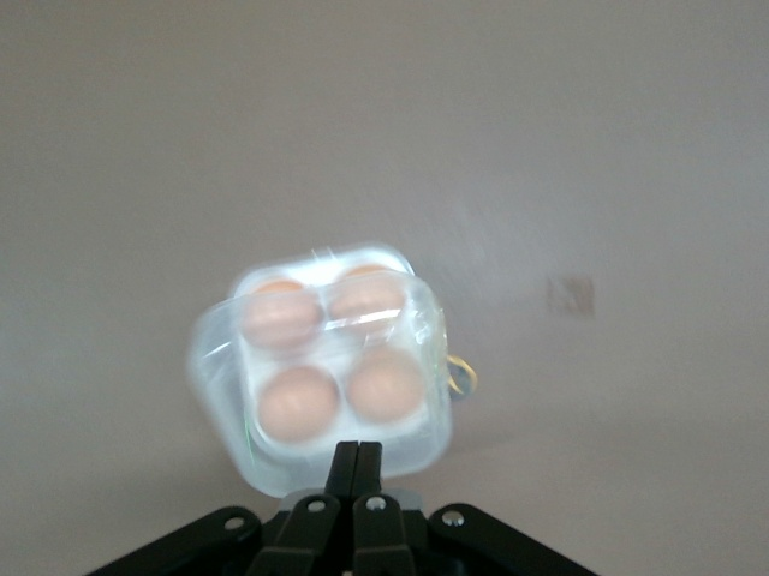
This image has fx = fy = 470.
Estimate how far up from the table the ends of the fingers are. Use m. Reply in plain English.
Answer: I'd estimate 0.107 m.
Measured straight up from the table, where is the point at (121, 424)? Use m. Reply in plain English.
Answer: Its height is 0.000 m.
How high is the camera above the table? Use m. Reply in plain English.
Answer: It's 0.278 m up.
